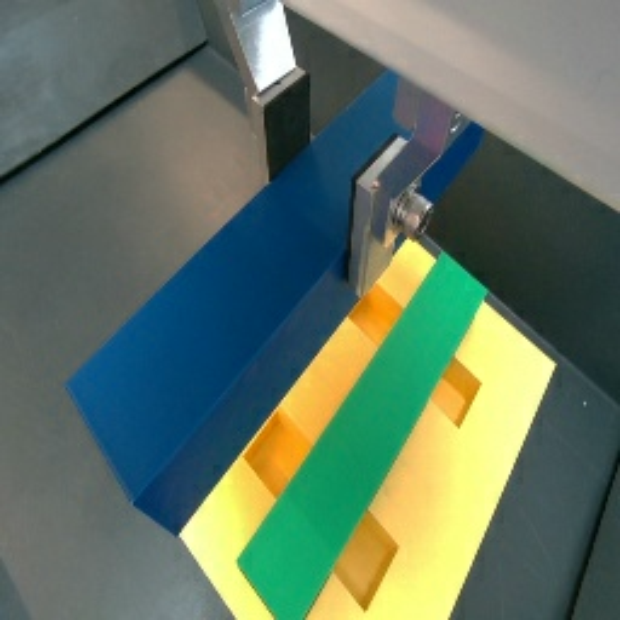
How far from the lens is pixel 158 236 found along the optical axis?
1.161 feet

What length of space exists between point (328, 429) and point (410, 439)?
0.06 meters

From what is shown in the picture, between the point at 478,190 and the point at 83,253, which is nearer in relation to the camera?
the point at 478,190

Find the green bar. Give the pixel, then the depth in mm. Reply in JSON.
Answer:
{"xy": [374, 449], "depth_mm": 208}

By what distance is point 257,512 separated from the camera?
0.22m

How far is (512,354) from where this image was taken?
268mm

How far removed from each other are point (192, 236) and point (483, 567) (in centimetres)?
31.2

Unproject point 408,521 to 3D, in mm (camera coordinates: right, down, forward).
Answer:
(61, 93, 220)

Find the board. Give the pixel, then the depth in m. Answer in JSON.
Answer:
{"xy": [231, 512], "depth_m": 0.215}

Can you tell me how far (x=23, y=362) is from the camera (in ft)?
0.98

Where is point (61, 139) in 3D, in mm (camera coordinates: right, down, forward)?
(-253, -134, 392)

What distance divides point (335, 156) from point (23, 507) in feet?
0.90

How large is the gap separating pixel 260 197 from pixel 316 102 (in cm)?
29.9

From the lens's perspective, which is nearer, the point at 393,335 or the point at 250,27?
the point at 250,27

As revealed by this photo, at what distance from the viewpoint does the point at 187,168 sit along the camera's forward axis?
39.0cm

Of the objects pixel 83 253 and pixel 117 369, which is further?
pixel 83 253

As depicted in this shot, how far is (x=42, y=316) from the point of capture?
314mm

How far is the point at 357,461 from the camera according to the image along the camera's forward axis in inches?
8.07

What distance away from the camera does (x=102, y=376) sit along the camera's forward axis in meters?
0.12
